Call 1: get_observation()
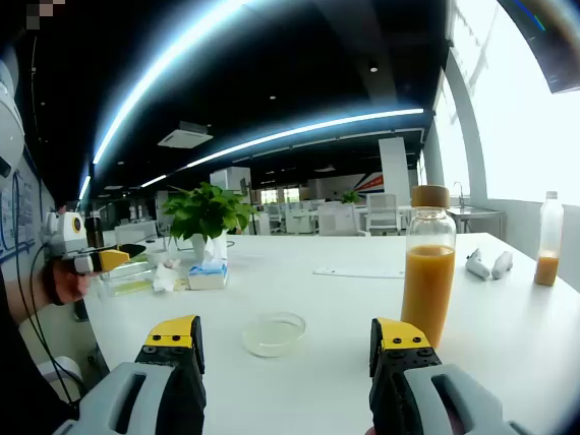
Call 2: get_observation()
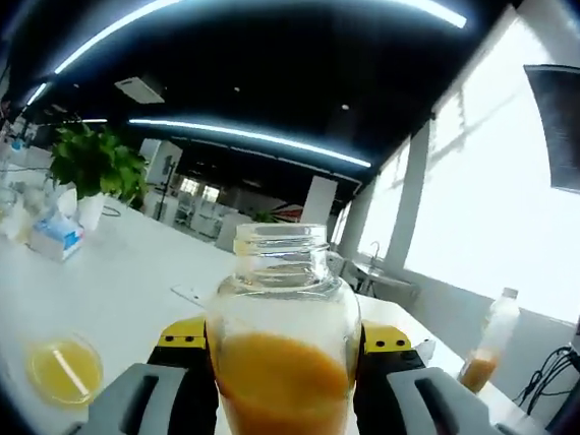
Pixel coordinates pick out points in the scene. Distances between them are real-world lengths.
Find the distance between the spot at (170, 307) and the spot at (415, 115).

Around 345.2 cm

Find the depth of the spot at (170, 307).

Around 32.5 cm

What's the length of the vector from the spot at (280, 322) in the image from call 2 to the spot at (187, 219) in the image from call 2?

Around 497.3 cm

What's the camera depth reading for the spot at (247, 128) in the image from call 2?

Around 409.9 cm

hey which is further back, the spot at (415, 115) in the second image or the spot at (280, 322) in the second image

The spot at (415, 115) in the second image

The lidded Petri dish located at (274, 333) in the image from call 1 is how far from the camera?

Around 32.1 cm

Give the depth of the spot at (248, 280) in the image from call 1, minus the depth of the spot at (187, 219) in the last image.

-388.1 cm

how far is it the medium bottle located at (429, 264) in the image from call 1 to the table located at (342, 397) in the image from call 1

Around 17.8 cm

